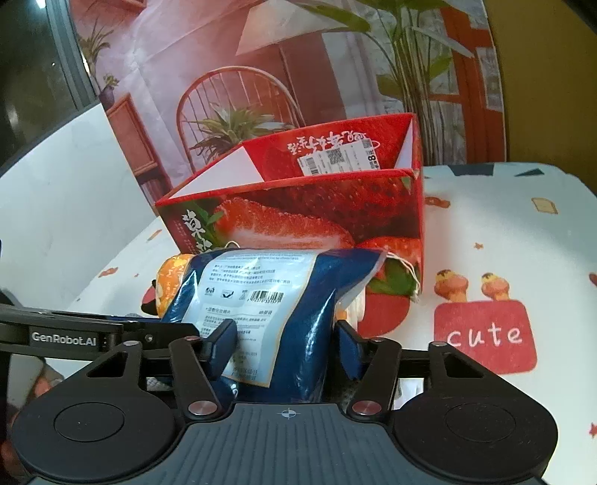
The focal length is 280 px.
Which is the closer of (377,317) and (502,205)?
(377,317)

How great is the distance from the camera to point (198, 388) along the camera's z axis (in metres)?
0.06

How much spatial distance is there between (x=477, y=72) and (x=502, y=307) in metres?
0.53

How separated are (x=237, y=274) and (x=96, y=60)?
110.7 centimetres

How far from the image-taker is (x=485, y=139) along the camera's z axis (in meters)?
0.47

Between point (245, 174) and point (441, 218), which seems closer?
point (441, 218)

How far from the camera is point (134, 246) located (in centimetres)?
59.9

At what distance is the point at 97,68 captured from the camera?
662 millimetres

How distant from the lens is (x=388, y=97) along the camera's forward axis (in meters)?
0.52

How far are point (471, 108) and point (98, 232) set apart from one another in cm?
144.6

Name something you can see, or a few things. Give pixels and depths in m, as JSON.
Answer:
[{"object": "open box", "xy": [298, 208], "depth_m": 0.235}, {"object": "pouch", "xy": [261, 311], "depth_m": 0.142}, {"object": "white cartoon-print tablecloth", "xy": [504, 232], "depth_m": 0.262}]

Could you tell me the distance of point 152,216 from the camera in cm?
120.2

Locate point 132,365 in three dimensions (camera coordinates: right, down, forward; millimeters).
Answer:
(-46, 31, 70)

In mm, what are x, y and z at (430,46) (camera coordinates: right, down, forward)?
(302, -449, 394)

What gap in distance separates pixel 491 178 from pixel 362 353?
1.515ft

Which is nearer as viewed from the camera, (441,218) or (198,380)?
(198,380)

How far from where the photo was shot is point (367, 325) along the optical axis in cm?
24.1

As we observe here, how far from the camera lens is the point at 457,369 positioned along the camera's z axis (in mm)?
72
